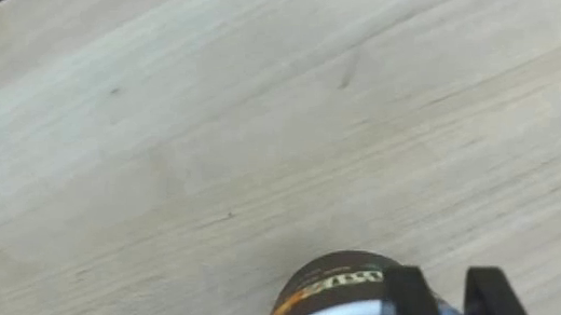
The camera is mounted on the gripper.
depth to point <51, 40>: 28.1 centimeters
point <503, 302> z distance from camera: 14.5 centimeters
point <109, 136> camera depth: 28.4 centimeters
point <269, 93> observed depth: 28.1 centimeters
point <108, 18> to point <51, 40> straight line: 2.1 centimeters
